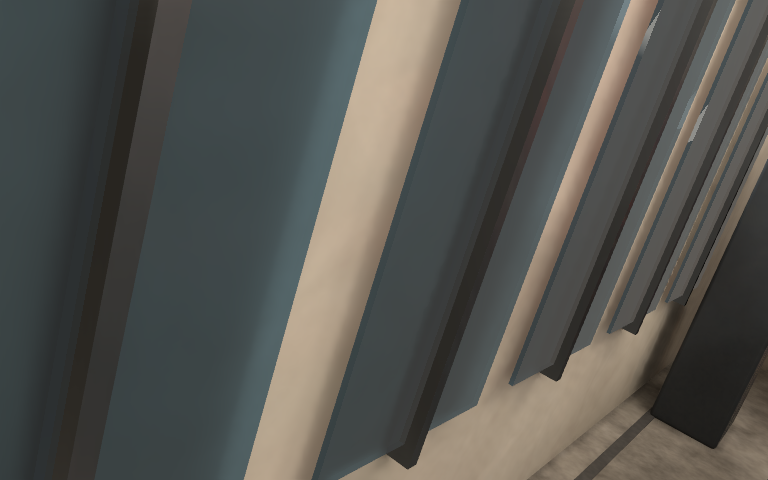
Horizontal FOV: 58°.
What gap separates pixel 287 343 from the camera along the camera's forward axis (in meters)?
1.61

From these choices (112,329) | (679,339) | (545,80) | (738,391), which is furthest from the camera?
(679,339)

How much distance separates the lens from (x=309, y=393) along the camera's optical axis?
1.77 m

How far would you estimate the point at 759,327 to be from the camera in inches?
188.94

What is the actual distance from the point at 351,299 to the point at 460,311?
0.43 metres

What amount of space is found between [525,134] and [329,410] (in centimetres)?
91.5

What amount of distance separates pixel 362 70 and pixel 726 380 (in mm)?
4502

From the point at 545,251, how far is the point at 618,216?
473 millimetres

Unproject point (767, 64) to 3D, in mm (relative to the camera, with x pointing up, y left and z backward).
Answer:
(1121, -2450, -4467)

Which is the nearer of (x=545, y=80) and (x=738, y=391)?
(x=545, y=80)

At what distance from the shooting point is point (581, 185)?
2704 mm

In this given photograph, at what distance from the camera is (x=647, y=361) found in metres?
5.51

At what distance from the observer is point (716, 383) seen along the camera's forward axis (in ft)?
16.36

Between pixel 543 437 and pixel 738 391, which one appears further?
pixel 738 391

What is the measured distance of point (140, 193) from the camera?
3.241 feet

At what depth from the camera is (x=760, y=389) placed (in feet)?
21.57

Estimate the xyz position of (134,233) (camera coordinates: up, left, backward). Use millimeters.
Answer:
(9, 360, -1008)

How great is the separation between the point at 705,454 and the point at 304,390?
4199 mm

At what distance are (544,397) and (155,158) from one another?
9.690ft

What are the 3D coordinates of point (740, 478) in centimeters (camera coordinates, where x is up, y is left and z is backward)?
(-162.3, -242.6, -475.7)

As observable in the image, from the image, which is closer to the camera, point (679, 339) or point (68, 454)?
point (68, 454)

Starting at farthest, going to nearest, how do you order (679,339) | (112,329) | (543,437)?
(679,339), (543,437), (112,329)

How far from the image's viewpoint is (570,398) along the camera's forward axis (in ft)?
13.12
